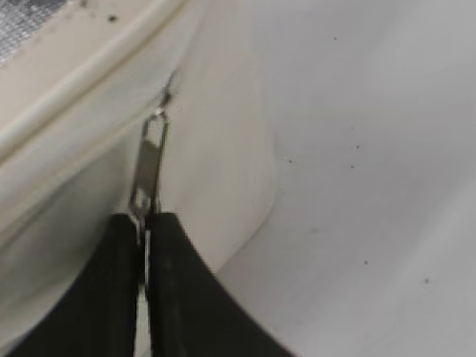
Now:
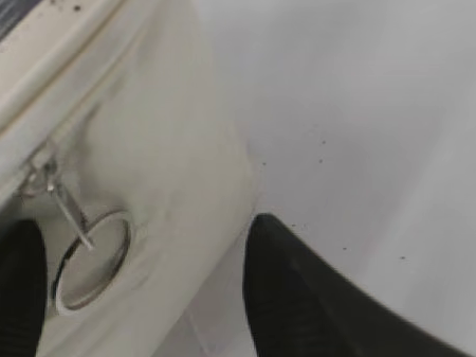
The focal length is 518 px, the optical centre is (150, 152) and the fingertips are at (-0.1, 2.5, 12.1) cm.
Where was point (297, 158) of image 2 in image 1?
[327, 160]
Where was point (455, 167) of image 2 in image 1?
out of view
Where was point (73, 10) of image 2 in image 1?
[108, 19]
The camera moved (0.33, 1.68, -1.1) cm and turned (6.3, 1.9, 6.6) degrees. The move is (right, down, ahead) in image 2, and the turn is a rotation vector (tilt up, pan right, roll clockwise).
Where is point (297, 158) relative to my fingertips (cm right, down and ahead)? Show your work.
Match in image 1: (327, 160)
Lens distortion: small
Without the rotation = (327, 160) rotated by (-6.3, -1.9, -6.6) degrees = (312, 197)
Shift in y = 197 - 158 = 39 px
Pixels from centre = 197 - 152 = 45 px
Depth = (focal length * move down - pixels from centre * move ahead) / shift = (518 * 1.68 - 45 * (-1.1)) / 39 = (870.24 - (-49.5)) / 39 = 919.74 / 39 = 23.6 cm
Right of the camera = (x - centre x) * depth / focal length = (297 - 150) * 23.6 / 518 = 6.7 cm
Down from the camera = (y - centre y) * depth / focal length = (158 - 152) * 23.6 / 518 = 0.3 cm
Offset = (right, down, depth) - fingertips = (6.7, 0.3, 23.6) - (-0.1, 2.5, 12.1) = (6.8, -2.2, 11.5) cm
Between the fingers? no
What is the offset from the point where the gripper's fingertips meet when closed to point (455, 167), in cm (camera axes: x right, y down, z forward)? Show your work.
Match in image 1: out of view, so can't triangulate
Depth ~ 21.4 cm
Right of the camera = (x - centre x) * depth / focal length = (455 - 150) * 21.4 / 518 = 12.6 cm
Down from the camera = (y - centre y) * depth / focal length = (167 - 152) * 21.4 / 518 = 0.6 cm
Offset = (right, down, depth) - fingertips = (12.6, 0.6, 21.4) - (-0.1, 2.5, 12.1) = (12.7, -1.9, 9.3) cm
Between the fingers? no
